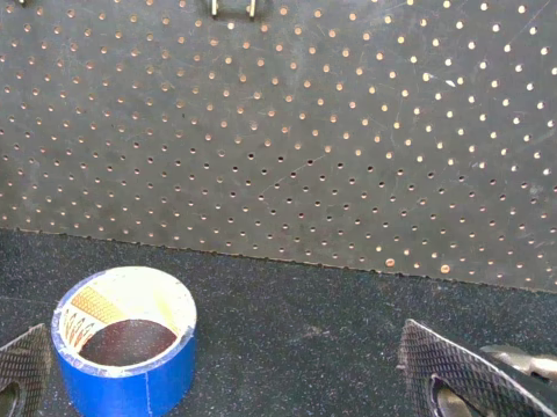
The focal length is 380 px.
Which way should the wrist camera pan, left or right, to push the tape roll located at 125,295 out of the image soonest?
right
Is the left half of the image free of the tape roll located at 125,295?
no
